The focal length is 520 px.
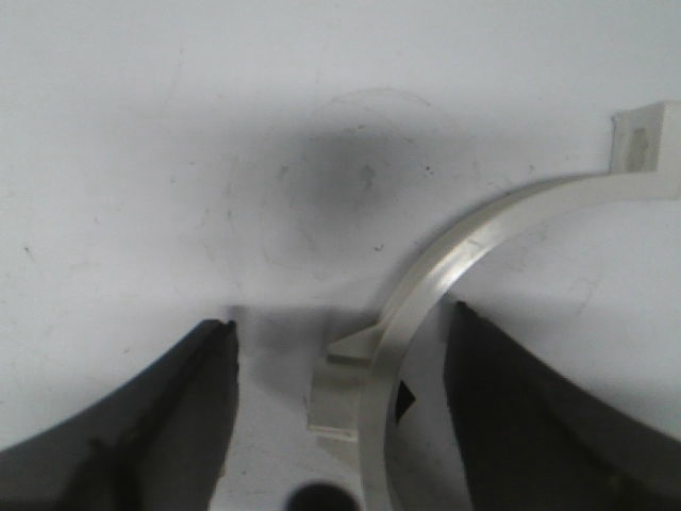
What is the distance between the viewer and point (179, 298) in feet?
0.438

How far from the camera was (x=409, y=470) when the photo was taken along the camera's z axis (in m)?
0.136

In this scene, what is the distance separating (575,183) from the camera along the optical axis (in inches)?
4.66

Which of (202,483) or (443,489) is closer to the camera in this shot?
(202,483)

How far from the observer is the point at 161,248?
133mm

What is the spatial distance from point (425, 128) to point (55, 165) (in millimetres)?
93

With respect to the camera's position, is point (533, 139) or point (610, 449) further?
point (533, 139)

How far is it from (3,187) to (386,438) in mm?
116

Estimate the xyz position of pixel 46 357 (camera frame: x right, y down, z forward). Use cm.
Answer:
(-7.5, 3.2, 13.5)

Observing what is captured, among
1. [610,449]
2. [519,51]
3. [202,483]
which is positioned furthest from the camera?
[519,51]

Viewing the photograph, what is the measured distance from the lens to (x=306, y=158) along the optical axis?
132 millimetres

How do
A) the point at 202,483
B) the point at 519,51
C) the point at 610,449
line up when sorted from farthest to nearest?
the point at 519,51 → the point at 202,483 → the point at 610,449

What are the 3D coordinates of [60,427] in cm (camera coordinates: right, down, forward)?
(-3.9, 2.7, 7.3)

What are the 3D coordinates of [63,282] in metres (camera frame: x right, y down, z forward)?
(-0.071, 0.013, 0.134)

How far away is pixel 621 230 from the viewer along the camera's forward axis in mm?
132

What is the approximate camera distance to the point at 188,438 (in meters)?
0.090

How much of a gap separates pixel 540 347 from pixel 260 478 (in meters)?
0.079

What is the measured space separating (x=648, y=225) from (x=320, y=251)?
0.271 feet

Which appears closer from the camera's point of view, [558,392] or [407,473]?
[558,392]

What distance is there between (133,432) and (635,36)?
0.456 ft

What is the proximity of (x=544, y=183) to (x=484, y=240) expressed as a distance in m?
0.025

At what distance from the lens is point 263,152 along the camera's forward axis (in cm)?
13.2

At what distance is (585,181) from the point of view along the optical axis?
0.118m
